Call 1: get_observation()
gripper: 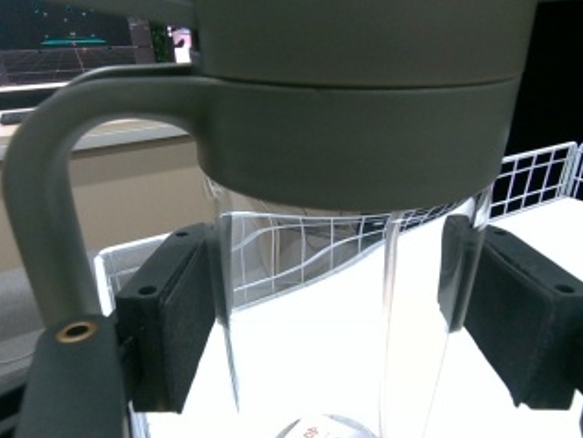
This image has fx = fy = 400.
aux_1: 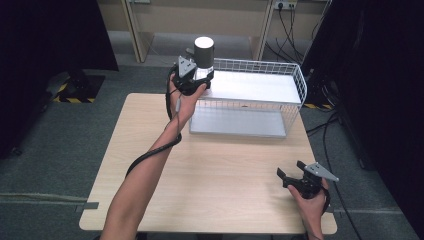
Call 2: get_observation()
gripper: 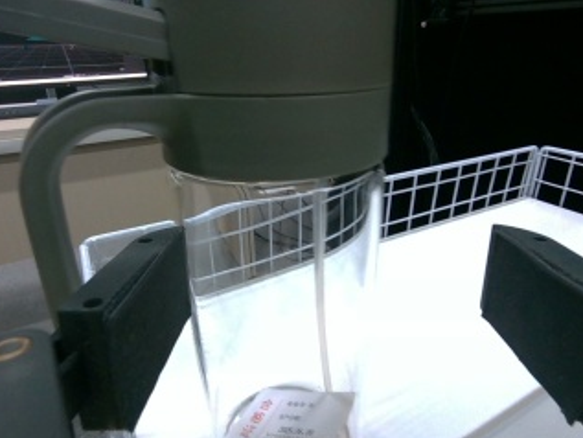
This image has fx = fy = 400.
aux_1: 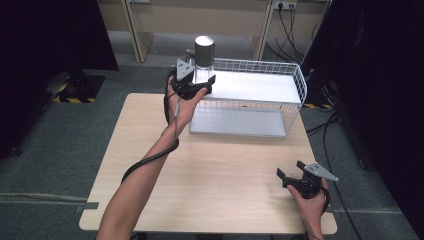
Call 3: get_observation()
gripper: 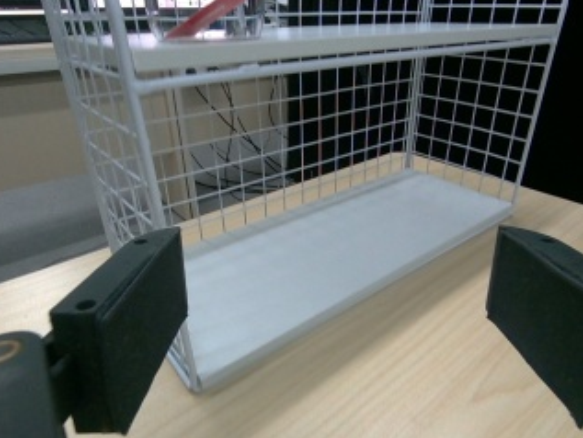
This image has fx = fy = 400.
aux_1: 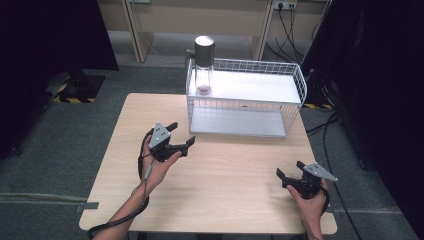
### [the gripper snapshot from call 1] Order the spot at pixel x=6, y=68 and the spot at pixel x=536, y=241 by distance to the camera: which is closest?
That's the spot at pixel x=536, y=241.

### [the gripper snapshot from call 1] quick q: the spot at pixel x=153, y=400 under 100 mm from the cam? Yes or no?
yes

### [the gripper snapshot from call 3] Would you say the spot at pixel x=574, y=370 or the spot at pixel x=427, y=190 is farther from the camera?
The spot at pixel x=427, y=190 is farther.

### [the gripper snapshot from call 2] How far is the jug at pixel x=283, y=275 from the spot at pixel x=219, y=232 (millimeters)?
approx 19 mm

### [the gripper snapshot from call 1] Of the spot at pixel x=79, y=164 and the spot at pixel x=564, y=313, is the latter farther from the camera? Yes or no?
no

